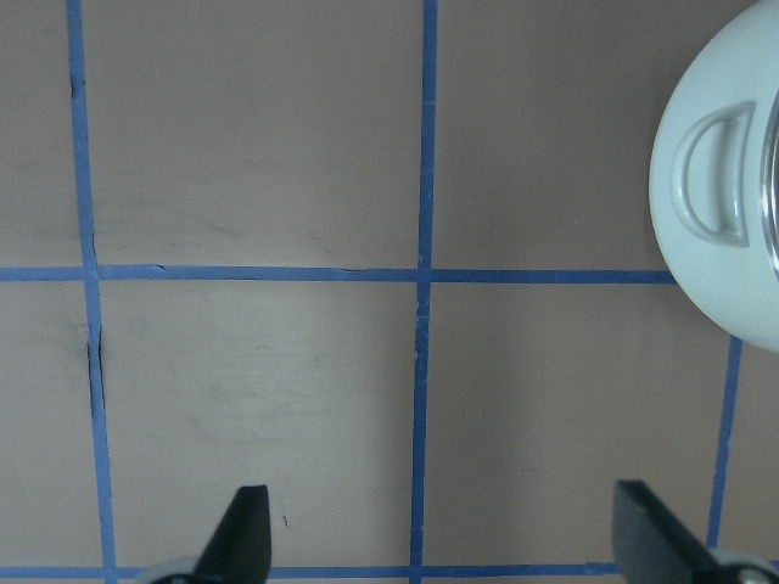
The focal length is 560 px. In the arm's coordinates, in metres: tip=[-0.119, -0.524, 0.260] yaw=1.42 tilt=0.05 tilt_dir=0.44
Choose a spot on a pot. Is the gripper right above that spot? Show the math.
Pot: pixel (715, 155)
Spot straight below the gripper: (401, 321)
Offset right in the image ≈ 0.168 m
Offset up in the image ≈ 0.110 m
Image right, in the arm's axes = (cos(yaw), sin(yaw)) = (cos(1.42), sin(1.42)) = (0.150, 0.989)
Image up, in the arm's axes = (-sin(yaw), cos(yaw)) = (-0.989, 0.150)
Move = offset right · image right + offset up · image up = 0.168 · (0.150, 0.989) + 0.110 · (-0.989, 0.150) = (-0.084, 0.183) m
Goal = tip + move = (-0.119, -0.524) + (-0.084, 0.183) = (-0.203, -0.341) m
Distance to move = √((-0.084)² + 0.183²) = 0.201 m
Lined up (within 0.02 m)? 0.201 ≥ 0.02, so no
